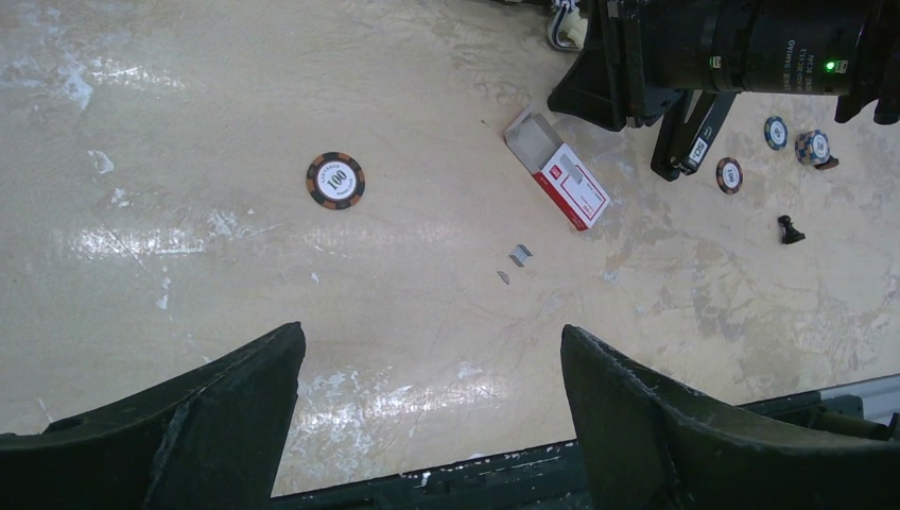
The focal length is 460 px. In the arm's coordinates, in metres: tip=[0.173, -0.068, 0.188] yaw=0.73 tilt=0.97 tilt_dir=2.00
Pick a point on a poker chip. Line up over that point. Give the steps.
Poker chip: pixel (335, 177)
Spot straight below the gripper: (338, 310)
Gap right in the picture ~ -0.005 m
Gap up in the picture ~ 0.090 m
Picture right, in the arm's axes = (cos(yaw), sin(yaw)) = (cos(0.73), sin(0.73)) = (0.745, 0.667)
Picture up, in the arm's axes = (-sin(yaw), cos(yaw)) = (-0.667, 0.745)
Move = gap right * picture right + gap up * picture up = -0.005 * (0.745, 0.667) + 0.090 * (-0.667, 0.745) = (-0.064, 0.064) m
Target = tip + move = (0.173, -0.068) + (-0.064, 0.064) = (0.109, -0.004) m
Distance to move = sqrt((-0.064)**2 + 0.064**2) = 0.091 m
Lined up already (within 0.02 m)? 0.091 >= 0.02, so no
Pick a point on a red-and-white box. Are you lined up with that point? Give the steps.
Red-and-white box: pixel (567, 181)
Spot straight below the gripper: (338, 310)
Gap right in the picture ~ 0.181 m
Gap up in the picture ~ 0.105 m
Picture right, in the arm's axes = (cos(yaw), sin(yaw)) = (cos(0.73), sin(0.73)) = (0.745, 0.667)
Picture up, in the arm's axes = (-sin(yaw), cos(yaw)) = (-0.667, 0.745)
Move = gap right * picture right + gap up * picture up = 0.181 * (0.745, 0.667) + 0.105 * (-0.667, 0.745) = (0.065, 0.199) m
Target = tip + move = (0.173, -0.068) + (0.065, 0.199) = (0.238, 0.131) m
Distance to move = sqrt(0.065**2 + 0.199**2) = 0.209 m
Lined up (within 0.02 m)? 0.209 >= 0.02, so no
